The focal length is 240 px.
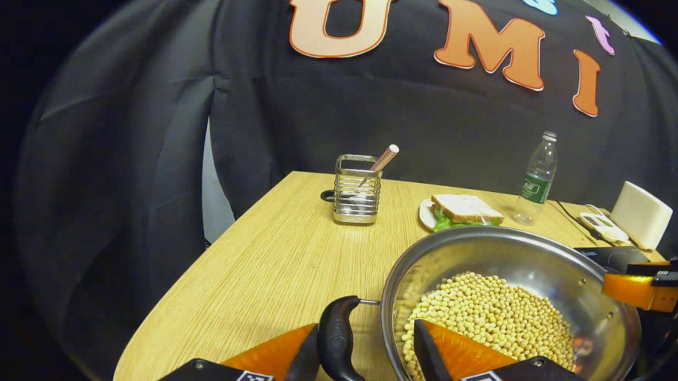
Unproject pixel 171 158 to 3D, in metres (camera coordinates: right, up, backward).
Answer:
(-0.458, 0.108, -0.525)

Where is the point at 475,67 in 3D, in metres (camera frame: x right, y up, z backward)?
(0.361, 0.407, -0.500)

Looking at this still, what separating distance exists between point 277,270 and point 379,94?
575 millimetres

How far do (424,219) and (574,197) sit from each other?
26.01 inches

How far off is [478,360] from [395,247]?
24.3 cm

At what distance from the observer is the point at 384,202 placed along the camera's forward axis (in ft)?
1.473

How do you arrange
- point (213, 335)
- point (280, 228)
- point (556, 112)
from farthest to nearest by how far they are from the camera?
1. point (556, 112)
2. point (280, 228)
3. point (213, 335)

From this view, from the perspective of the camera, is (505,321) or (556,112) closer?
(505,321)

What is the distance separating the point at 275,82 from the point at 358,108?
0.272m

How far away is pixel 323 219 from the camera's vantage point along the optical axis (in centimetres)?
37.3

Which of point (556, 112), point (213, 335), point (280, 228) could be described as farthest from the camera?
point (556, 112)

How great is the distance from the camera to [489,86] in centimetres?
50.9

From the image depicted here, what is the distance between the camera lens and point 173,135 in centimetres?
51.9

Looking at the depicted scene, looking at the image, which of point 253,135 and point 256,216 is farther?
point 253,135

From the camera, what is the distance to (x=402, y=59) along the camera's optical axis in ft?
1.806

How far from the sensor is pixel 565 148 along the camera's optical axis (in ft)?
1.545

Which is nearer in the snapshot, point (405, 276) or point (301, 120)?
point (405, 276)

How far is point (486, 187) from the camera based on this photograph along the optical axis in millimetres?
625

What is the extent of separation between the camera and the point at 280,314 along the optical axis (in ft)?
0.629

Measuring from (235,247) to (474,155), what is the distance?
0.648m

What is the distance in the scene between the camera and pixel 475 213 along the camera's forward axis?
13.18 inches

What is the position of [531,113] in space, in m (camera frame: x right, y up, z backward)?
(0.538, 0.276, -0.487)

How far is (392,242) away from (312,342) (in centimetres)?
23.6
